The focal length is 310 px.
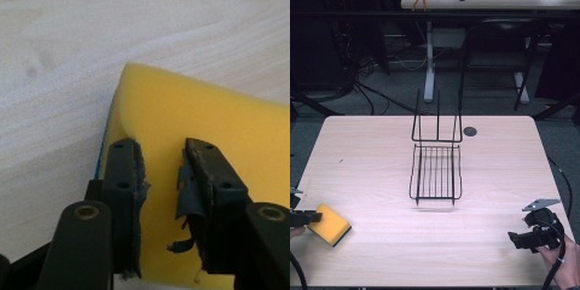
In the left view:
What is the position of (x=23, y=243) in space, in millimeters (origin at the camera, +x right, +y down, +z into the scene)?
(-48, 39, 121)

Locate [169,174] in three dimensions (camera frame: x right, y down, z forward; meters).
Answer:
(0.008, 0.010, 0.101)

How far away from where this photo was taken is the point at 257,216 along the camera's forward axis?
0.234ft

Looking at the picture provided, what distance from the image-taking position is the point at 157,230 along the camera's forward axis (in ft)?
0.31

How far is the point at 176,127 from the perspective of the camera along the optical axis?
10.7 centimetres

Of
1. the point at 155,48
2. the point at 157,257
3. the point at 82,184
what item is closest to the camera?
the point at 157,257

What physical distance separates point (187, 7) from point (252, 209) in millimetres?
121

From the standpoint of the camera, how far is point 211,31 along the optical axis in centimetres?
16.0

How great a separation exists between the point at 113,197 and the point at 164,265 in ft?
0.11

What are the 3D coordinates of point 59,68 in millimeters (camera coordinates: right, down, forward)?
(-39, -35, 140)

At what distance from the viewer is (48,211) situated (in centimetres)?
12.6

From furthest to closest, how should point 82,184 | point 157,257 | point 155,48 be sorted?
point 155,48
point 82,184
point 157,257

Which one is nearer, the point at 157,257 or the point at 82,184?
the point at 157,257

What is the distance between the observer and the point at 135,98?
10.8cm

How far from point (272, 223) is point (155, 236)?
0.04 metres

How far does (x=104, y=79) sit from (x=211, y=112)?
0.06 metres

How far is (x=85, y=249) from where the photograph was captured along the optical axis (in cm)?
6.0

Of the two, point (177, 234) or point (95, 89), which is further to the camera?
point (95, 89)

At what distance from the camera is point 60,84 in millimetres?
139

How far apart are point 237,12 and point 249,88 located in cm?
4.3

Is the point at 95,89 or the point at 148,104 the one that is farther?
the point at 95,89

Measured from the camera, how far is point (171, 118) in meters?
0.11
